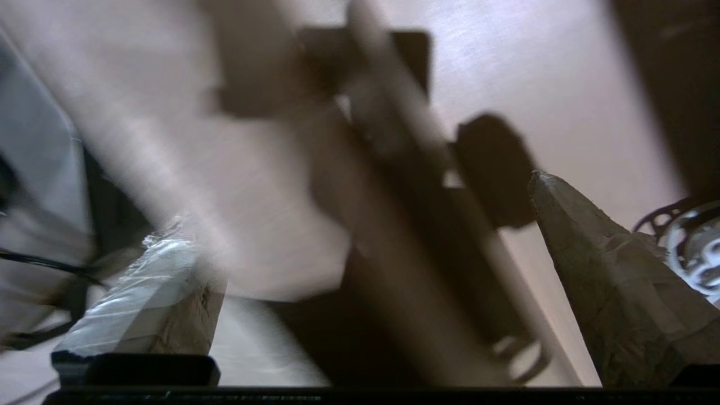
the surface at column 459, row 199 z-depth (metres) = 0.259
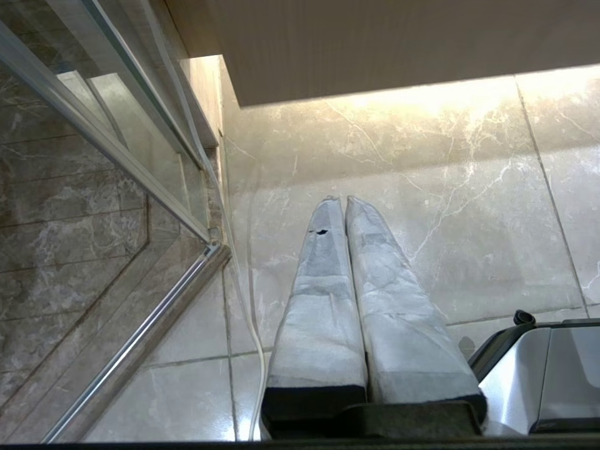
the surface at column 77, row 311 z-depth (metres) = 0.588
